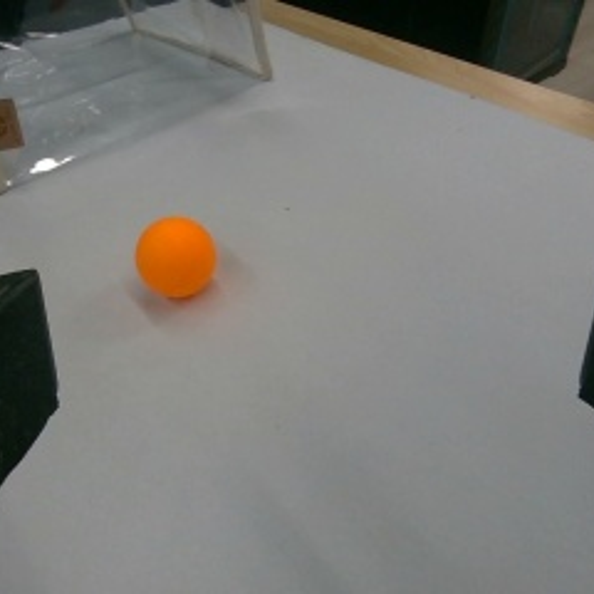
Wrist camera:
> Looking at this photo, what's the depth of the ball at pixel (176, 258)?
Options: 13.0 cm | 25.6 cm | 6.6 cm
25.6 cm
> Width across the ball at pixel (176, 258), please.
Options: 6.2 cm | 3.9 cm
3.9 cm
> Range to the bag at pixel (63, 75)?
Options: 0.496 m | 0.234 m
0.496 m
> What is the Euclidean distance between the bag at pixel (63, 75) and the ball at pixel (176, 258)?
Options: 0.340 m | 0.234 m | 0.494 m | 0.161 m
0.340 m
